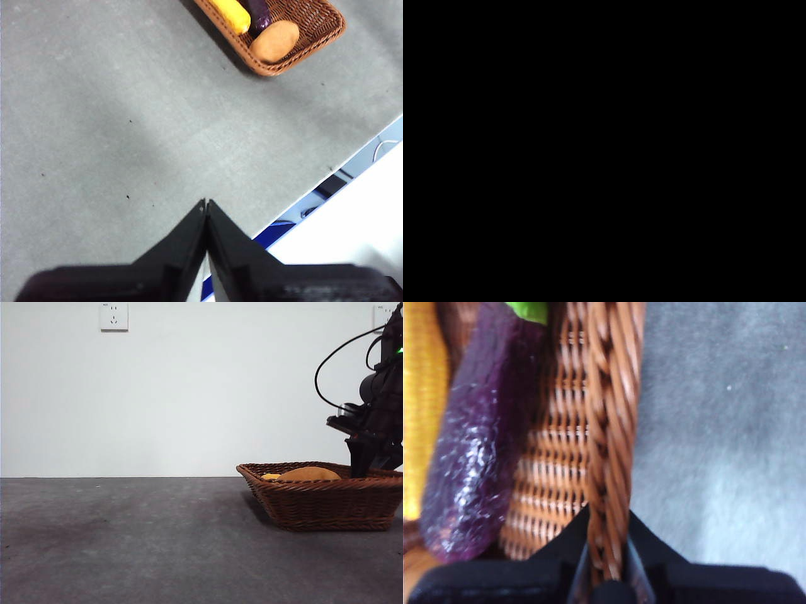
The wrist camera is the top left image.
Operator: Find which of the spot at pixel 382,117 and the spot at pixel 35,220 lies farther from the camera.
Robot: The spot at pixel 382,117, by depth.
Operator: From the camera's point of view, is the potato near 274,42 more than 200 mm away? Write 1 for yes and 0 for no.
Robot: 1
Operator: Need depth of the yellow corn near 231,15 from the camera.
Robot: It's about 498 mm away.
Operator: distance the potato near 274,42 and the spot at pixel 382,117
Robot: ~232 mm
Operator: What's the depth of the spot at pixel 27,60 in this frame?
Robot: Maybe 472 mm.
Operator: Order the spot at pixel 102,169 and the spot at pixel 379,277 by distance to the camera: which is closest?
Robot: The spot at pixel 379,277 sits closer.
